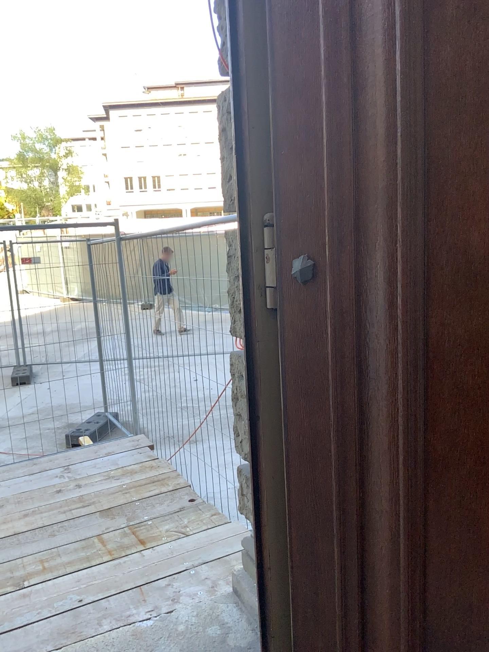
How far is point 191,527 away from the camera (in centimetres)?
301

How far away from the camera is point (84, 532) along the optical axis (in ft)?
9.92

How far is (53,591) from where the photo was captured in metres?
2.51

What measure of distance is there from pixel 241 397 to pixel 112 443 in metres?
3.25

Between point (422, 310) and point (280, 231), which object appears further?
point (280, 231)

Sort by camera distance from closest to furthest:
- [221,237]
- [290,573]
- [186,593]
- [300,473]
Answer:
1. [300,473]
2. [290,573]
3. [186,593]
4. [221,237]

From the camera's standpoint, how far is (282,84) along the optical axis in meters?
1.20

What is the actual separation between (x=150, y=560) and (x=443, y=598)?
189 cm

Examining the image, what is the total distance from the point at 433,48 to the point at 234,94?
50cm

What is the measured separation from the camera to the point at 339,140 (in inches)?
44.4

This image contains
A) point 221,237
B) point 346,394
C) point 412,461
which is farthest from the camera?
point 221,237

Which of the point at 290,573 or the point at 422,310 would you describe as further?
the point at 290,573

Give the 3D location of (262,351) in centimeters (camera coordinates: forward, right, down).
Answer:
(136, 5, 8)

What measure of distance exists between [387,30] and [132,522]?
2837 mm

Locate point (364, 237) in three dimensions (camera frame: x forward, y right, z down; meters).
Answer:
(1.13, 0.25, -0.17)

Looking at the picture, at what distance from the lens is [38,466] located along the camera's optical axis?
397 centimetres

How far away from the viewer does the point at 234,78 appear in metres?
1.33

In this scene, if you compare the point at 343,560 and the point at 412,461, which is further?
the point at 343,560

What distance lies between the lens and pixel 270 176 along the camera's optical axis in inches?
50.2

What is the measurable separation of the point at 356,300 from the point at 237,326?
0.36 metres

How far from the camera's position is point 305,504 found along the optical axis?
1.33 metres

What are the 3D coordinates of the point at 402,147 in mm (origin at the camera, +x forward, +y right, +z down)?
(1030, 302, -325)

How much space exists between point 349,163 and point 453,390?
50 cm
